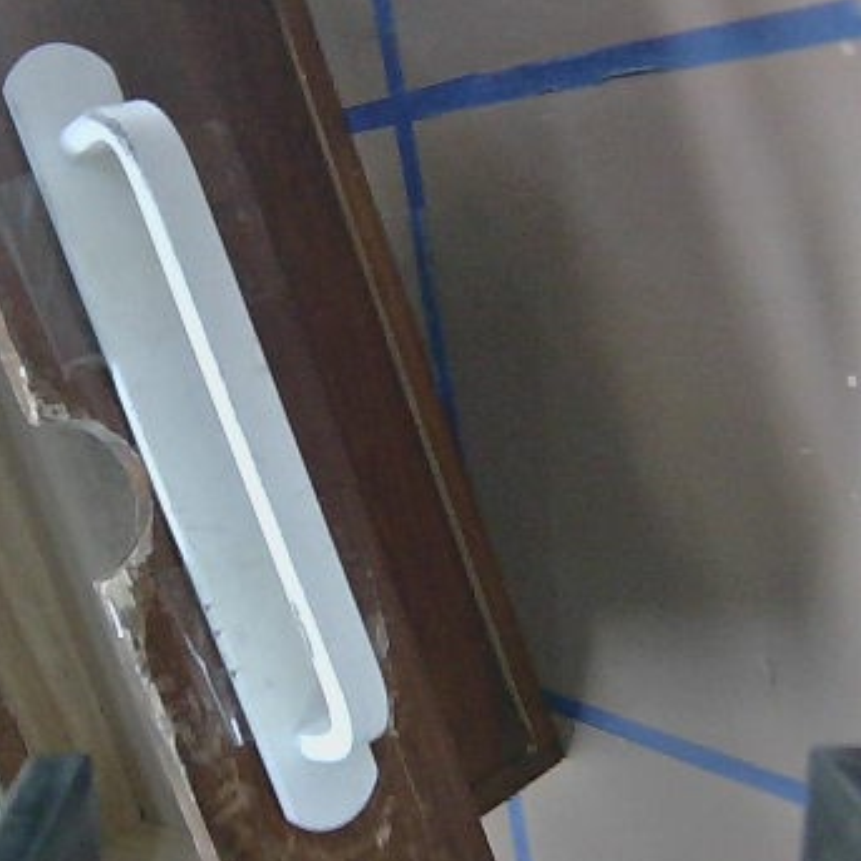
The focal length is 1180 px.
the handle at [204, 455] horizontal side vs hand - Left.
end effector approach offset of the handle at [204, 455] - 13.5 cm.
